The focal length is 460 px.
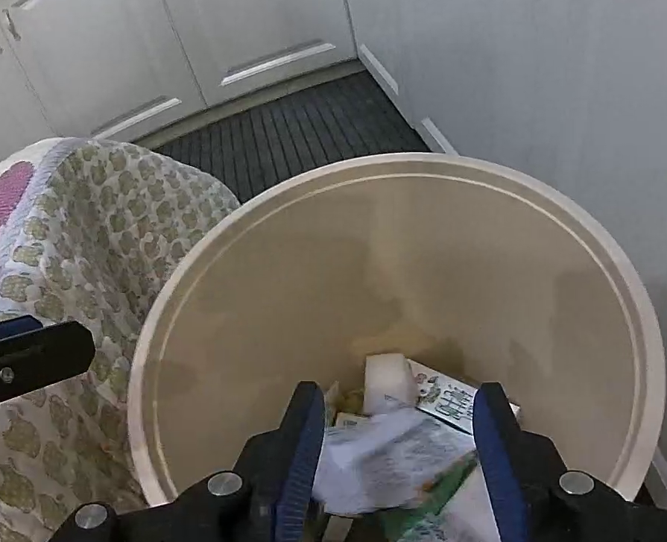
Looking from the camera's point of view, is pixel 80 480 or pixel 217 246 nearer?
pixel 80 480

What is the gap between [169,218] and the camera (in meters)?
0.429

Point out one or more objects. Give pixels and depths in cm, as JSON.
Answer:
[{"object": "cream round bin", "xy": [387, 165], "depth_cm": 28.9}, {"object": "white block", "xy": [387, 374], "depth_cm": 40.1}]

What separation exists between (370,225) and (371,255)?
2.9 centimetres

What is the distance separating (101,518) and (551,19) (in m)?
0.458

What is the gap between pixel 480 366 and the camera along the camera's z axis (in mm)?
401

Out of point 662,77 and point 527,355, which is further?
point 527,355

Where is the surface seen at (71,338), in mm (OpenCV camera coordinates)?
(-93, 23, 142)

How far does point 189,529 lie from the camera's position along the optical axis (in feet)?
0.215

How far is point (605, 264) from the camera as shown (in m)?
0.209

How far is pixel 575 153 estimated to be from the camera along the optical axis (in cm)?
39.7

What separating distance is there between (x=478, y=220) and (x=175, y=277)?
0.193 m

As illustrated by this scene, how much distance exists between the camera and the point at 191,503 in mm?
72

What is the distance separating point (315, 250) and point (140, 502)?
0.203 m

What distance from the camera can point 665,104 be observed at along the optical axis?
0.815ft

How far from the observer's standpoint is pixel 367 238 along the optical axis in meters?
0.329

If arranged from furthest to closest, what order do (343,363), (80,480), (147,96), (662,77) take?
(147,96), (343,363), (662,77), (80,480)

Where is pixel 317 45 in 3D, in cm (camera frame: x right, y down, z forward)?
(-6.0, -65.5, 122.9)
